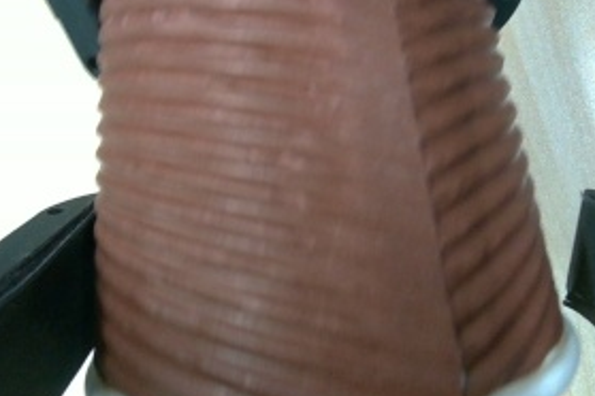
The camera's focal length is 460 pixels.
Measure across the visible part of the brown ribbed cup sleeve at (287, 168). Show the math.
True size ≈ 7.0 cm
Edge pixels: (101, 168), (525, 168)
Size in pixels = 525 - 101 = 424 px
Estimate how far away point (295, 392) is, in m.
0.062
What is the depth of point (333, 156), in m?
0.063
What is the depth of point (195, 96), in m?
0.066
